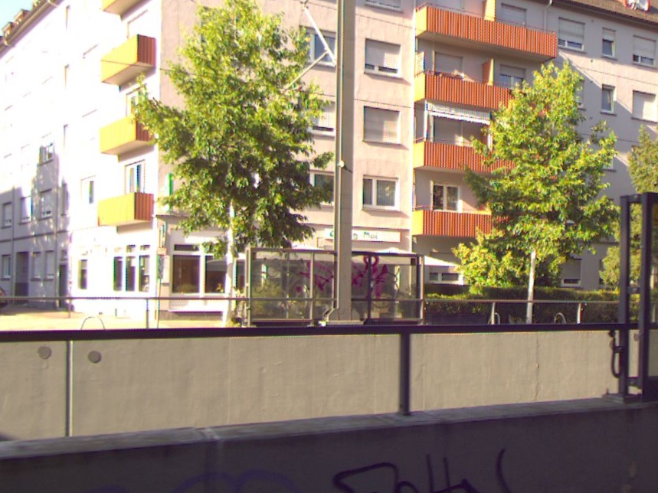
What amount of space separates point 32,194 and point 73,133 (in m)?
7.31

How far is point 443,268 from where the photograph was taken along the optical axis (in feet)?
113

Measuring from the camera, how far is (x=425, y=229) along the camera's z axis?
32.9 m

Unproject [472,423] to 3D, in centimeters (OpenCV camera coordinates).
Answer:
(250, 297, 1287)

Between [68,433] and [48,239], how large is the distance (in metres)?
32.6

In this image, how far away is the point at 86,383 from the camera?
10580 mm

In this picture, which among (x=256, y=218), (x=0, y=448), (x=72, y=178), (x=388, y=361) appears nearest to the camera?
(x=0, y=448)

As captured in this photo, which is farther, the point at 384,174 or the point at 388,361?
the point at 384,174

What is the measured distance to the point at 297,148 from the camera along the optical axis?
20.7 m

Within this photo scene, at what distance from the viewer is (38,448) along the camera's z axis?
1032 centimetres

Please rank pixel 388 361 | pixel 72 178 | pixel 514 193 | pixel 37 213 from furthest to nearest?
pixel 37 213 > pixel 72 178 > pixel 514 193 > pixel 388 361

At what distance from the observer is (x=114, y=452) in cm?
1066

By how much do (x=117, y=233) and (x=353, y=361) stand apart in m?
20.4

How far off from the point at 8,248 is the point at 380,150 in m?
25.8

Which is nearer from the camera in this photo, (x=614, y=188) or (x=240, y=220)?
(x=240, y=220)

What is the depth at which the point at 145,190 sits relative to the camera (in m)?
30.3

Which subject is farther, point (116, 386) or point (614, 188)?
point (614, 188)

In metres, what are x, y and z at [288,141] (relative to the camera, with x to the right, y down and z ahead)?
(-1.07, -2.84, 21.70)

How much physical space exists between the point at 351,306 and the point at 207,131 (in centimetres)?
1054

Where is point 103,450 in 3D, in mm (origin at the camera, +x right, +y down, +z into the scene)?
(-3029, 2673, 10610)

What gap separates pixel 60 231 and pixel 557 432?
31.2 meters

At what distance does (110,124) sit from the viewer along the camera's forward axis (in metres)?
33.8

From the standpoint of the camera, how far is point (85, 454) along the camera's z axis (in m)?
10.5
